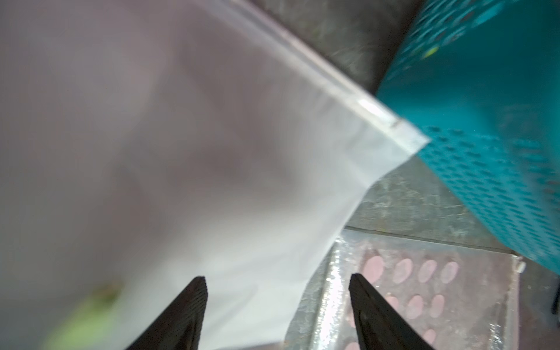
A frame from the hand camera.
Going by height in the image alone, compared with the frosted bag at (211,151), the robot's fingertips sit lower.
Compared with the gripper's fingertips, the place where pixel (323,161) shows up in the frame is higher.
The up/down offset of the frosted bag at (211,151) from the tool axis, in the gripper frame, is 4.5 cm up.
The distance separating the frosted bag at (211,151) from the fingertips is 7.9 cm.
